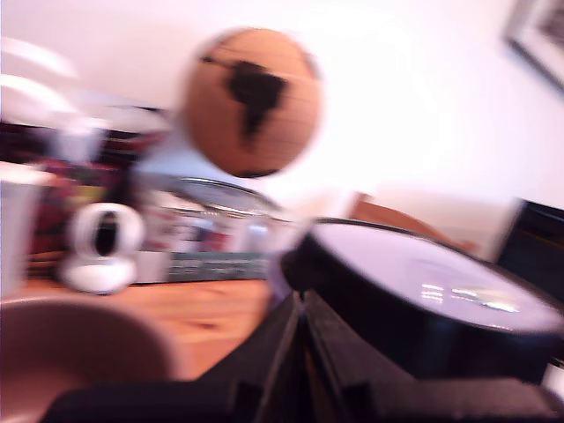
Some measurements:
The additional distance from the camera to point x=398, y=319, beyond point x=337, y=332, is 17.1 centimetres.
Of point x=302, y=349 and point x=330, y=346, the more distant from the viewpoint is point x=302, y=349.
Relative to the camera, point x=445, y=337 sits at a depth of 26.2 centimetres.
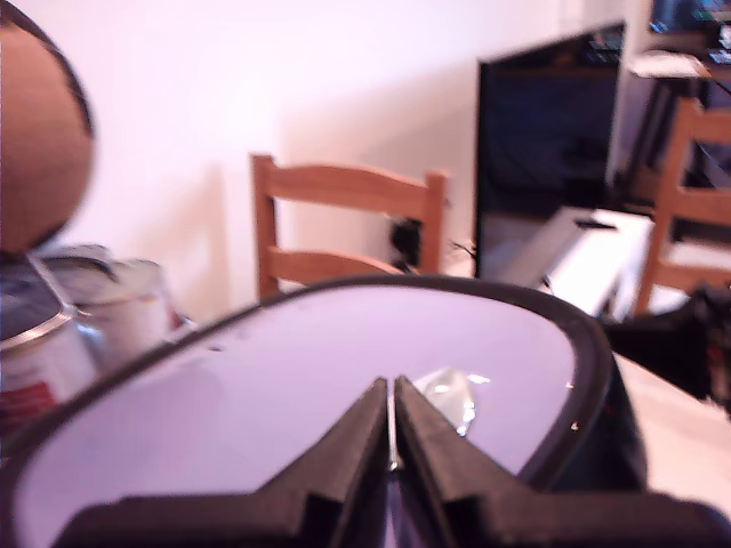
The additional distance from the camera to point x=262, y=289, beyond point x=689, y=314, is 50.3 centimetres.
Of point x=524, y=512 and point x=363, y=204, the more distant from the viewpoint is point x=363, y=204.
Relative to the camera, point x=657, y=502 sits at a depth of 5.5 centimetres.
